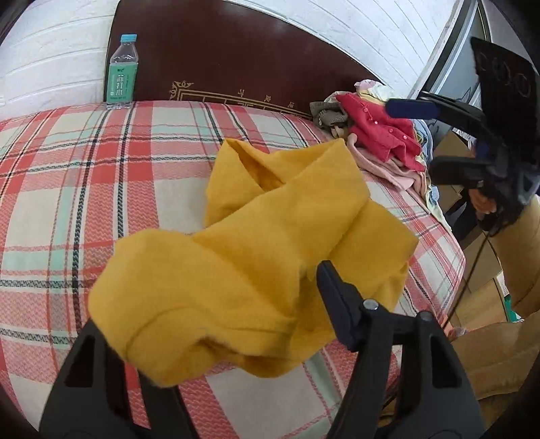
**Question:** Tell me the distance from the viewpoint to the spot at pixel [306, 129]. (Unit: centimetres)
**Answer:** 48.7 centimetres

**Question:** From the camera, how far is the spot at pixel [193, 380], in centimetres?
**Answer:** 11.0 centimetres

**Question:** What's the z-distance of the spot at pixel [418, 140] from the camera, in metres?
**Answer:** 0.481 metres

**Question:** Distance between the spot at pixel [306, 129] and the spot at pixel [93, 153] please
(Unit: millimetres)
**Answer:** 466 millimetres

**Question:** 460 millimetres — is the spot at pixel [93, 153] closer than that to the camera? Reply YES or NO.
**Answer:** YES

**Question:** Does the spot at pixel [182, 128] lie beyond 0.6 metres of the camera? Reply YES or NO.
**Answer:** NO

